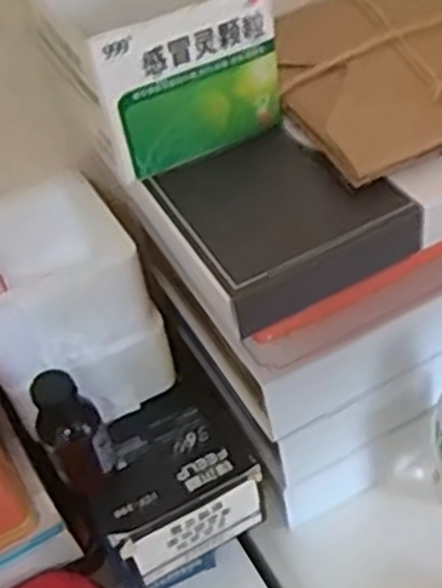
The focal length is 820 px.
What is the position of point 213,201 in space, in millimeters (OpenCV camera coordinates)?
(-2, -43, 398)

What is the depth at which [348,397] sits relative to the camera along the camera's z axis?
0.443 metres

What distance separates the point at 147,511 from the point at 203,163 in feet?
0.597

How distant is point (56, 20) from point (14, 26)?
2.4 centimetres

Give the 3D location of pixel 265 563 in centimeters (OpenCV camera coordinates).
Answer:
(2.8, 17.1, 50.7)

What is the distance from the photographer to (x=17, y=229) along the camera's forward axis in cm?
46.8

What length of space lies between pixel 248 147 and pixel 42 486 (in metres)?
0.205

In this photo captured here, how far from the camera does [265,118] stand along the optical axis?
0.417m

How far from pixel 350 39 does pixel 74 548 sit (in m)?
0.319

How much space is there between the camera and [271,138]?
1.388 feet

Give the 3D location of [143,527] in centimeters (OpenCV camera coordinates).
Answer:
(-4.0, 12.2, 42.5)

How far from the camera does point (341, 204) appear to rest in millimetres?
403

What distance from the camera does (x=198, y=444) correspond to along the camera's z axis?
17.97 inches

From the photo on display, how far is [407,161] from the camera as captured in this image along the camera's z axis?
38.5 centimetres

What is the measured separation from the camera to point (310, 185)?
1.339ft

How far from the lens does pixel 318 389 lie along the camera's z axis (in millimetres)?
431

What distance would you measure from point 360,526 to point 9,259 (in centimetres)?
25.8

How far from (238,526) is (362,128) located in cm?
23.3
